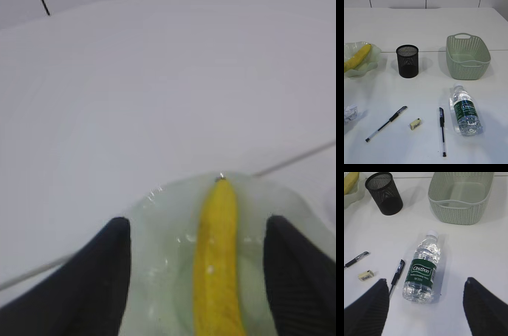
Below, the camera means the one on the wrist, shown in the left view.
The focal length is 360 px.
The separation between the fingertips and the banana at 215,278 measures 22cm.
